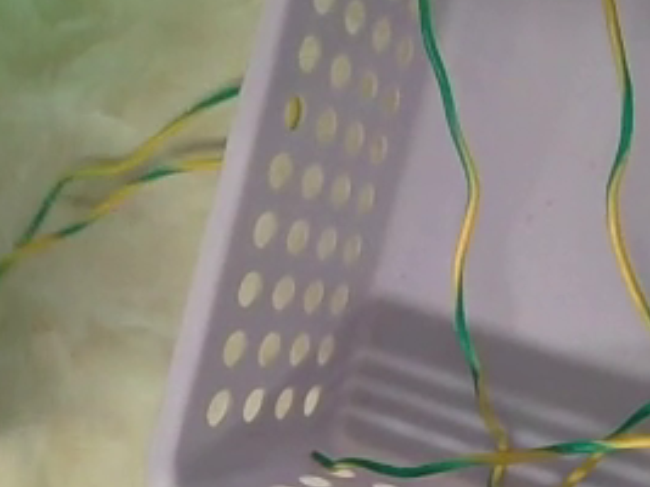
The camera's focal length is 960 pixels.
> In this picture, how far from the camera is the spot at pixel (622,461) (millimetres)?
256 mm.
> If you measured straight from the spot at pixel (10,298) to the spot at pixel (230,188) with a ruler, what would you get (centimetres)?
16.2 cm.
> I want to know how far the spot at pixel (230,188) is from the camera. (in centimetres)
22.4 cm.
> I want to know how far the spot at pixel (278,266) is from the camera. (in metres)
0.244 m.
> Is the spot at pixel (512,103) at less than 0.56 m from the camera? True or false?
True.
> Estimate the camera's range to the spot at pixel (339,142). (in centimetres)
25.4 cm.
